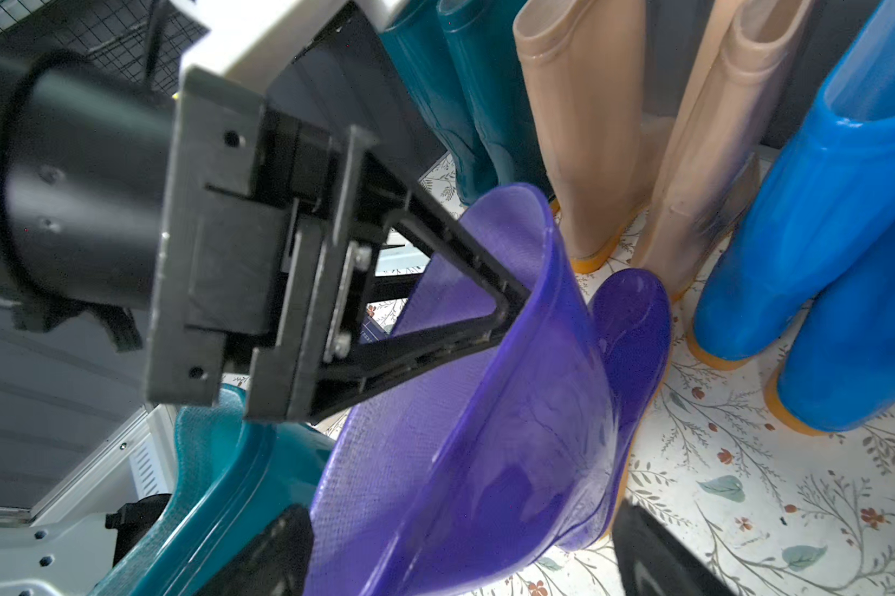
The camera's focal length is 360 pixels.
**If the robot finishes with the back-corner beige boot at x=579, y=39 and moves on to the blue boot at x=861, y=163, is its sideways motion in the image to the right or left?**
Right.

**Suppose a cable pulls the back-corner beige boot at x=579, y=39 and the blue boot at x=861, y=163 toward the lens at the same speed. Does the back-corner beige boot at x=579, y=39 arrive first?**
No.

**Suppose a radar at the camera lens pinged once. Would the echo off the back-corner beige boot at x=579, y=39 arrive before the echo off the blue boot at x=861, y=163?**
No.

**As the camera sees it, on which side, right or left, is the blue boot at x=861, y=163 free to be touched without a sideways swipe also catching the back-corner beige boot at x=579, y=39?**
Right.

